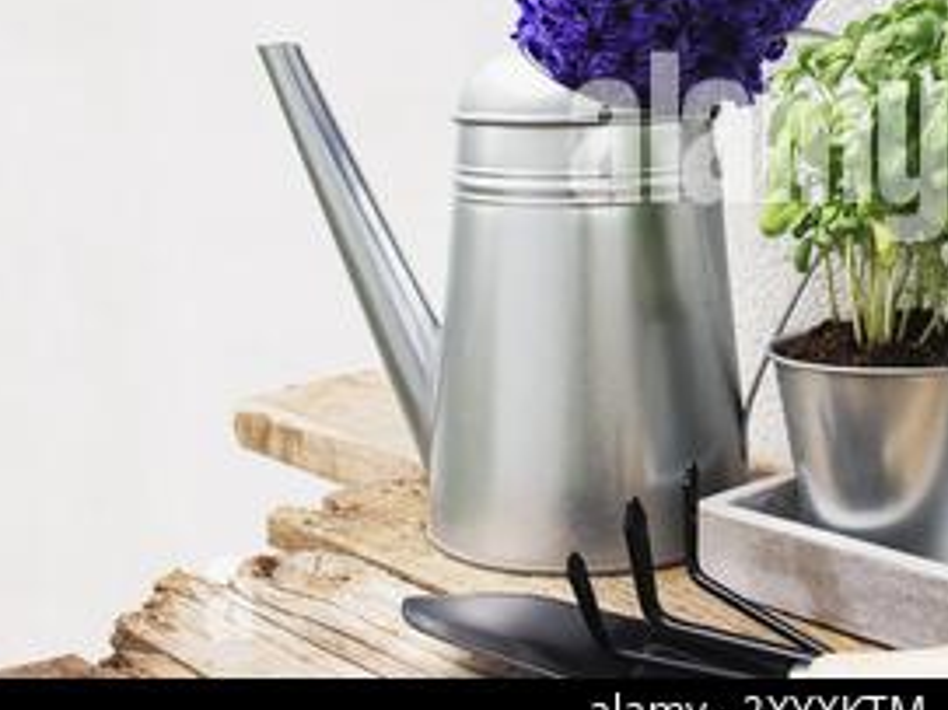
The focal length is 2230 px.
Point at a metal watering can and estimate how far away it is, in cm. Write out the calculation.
Position in the image: (547, 320)
Opposite edges: (470, 82), (659, 557)
Apparent span = sqrt((659 - 470)^2 + (557 - 82)^2) = 511 px
Real span ≈ 24.4 cm
Depth = focal length * real span / apparent span = 2230 * 24.4 / 511 = 106.5 cm
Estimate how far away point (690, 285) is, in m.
1.081
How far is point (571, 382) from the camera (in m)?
1.050
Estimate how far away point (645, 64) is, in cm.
102.8
